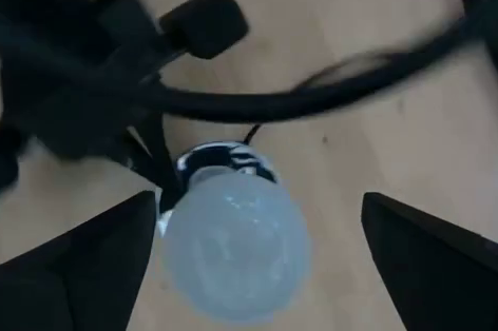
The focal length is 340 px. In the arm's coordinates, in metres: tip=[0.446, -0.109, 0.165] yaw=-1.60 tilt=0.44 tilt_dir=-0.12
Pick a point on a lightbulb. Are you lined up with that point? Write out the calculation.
Lightbulb: at (238, 241)
Spot straight below the gripper: (253, 196)
Error right in the image ≈ -0.006 m
Error up in the image ≈ -0.016 m
Image right, in the arm's axes = (cos(yaw), sin(yaw)) = (cos(-1.60), sin(-1.60)) = (-0.029, -1.000)
Image up, in the arm's axes = (-sin(yaw), cos(yaw)) = (1.000, -0.029)
Move = error right * image right + error up * image up = -0.006 * (-0.029, -1.000) + (-0.016) * (1.000, -0.029) = (-0.016, 0.006) m
New position = tip + move = (0.446, -0.109) + (-0.016, 0.006) = (0.430, -0.103) m
Distance to move = sqrt((-0.016)^2 + 0.006^2) = 0.017 m
Lined up (within 0.02 m)? 0.017 < 0.02, so yes
